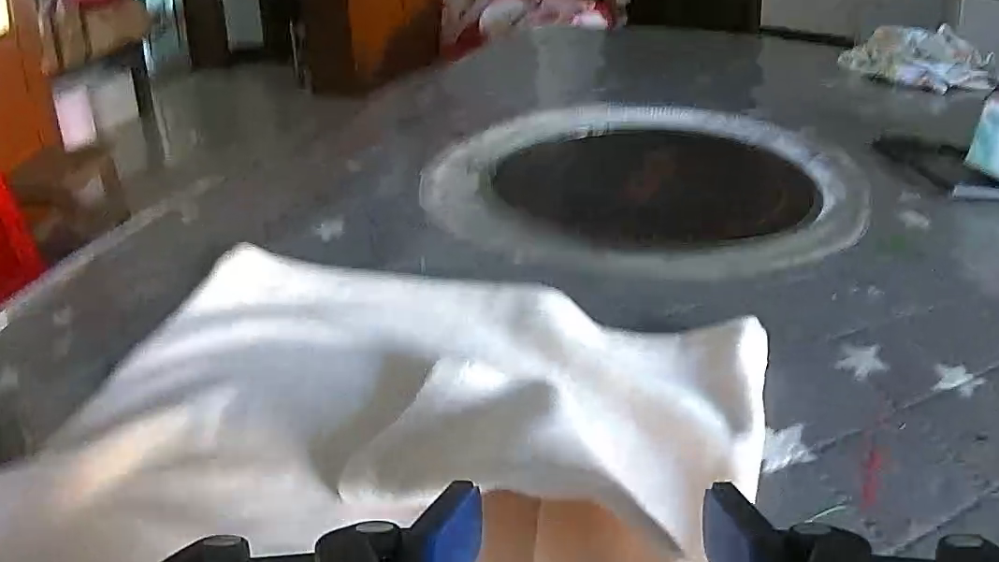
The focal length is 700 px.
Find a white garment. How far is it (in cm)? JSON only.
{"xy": [302, 400], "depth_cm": 26.4}
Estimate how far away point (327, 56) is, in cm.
314.6
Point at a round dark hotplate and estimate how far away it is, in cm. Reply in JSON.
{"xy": [672, 189], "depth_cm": 46.3}
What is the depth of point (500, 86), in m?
0.693
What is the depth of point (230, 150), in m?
2.676
